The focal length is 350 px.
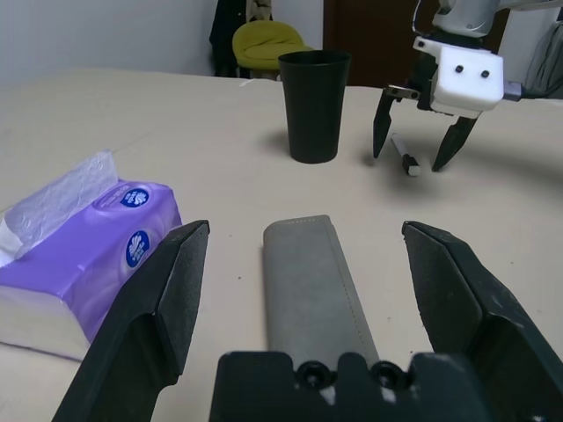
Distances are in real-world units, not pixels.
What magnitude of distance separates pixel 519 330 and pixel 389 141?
0.431 meters

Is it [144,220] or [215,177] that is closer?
[144,220]

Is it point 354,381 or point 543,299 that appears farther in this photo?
point 543,299

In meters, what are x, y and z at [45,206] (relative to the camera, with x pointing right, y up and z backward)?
(-0.155, 0.002, -0.223)

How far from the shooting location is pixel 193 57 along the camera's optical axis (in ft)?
7.009

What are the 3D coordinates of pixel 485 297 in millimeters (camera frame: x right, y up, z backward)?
(47, -21, -81)

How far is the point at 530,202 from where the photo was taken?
33.6 cm

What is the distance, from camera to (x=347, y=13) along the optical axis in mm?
1952

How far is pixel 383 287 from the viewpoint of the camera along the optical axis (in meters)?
0.256

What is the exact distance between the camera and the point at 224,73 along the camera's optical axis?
2.317m

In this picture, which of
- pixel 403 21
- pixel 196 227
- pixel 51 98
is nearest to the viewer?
pixel 196 227

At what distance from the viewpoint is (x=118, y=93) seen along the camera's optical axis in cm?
76.6

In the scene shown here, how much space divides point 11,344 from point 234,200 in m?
0.216

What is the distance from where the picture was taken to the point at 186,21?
6.630ft

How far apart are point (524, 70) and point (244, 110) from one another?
1949mm

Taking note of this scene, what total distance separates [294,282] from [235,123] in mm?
397

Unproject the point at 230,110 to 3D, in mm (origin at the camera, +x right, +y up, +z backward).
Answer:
(-97, 179, -624)

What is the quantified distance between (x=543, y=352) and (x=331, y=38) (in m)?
2.258

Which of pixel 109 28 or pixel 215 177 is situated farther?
pixel 109 28

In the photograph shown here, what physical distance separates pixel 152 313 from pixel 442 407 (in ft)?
0.196

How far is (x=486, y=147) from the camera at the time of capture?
0.444 metres

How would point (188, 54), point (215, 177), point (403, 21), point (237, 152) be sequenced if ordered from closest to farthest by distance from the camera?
point (215, 177)
point (237, 152)
point (403, 21)
point (188, 54)

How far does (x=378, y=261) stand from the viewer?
27.9 centimetres
